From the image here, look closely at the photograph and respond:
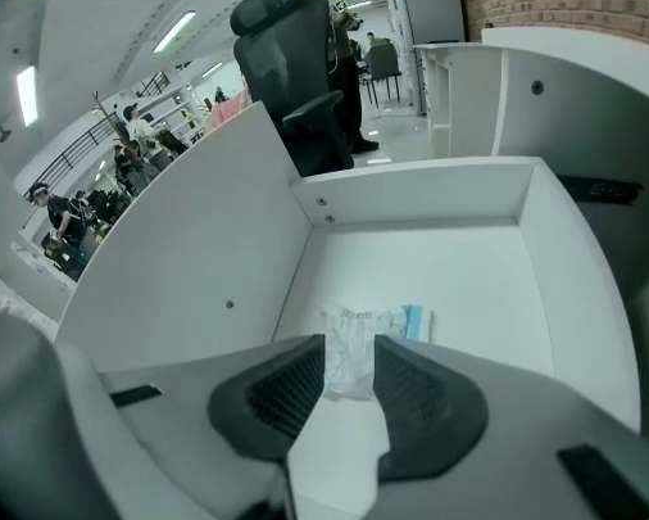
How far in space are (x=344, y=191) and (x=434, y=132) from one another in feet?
3.170

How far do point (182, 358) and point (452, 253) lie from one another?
286 mm

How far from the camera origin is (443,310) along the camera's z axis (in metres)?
0.170

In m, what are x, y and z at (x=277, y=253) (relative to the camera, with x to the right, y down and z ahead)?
(-0.056, -0.007, 0.229)

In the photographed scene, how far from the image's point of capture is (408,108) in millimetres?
1807

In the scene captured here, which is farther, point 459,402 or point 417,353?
point 417,353

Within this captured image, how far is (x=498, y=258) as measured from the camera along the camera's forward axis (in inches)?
6.69

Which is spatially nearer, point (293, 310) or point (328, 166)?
point (293, 310)

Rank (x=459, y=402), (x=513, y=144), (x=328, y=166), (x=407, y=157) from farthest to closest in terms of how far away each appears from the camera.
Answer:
(x=407, y=157) → (x=328, y=166) → (x=513, y=144) → (x=459, y=402)

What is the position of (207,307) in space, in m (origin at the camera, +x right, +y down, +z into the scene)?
(-0.096, 0.040, 0.148)

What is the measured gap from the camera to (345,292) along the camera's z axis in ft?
0.711

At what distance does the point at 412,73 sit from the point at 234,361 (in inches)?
97.11

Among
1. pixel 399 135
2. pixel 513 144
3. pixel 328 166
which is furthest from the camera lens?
pixel 399 135

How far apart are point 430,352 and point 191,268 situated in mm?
166

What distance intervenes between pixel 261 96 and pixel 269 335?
102.1cm

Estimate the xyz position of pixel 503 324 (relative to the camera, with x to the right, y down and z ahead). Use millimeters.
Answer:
(169, 67, 137)

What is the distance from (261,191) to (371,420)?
0.244 meters

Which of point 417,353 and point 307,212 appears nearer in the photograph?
point 417,353

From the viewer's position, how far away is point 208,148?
0.139m

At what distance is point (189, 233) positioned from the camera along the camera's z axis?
0.442ft

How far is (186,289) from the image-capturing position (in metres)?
0.133

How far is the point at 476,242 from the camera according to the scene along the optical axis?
0.625 feet

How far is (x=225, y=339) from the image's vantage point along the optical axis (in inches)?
6.32
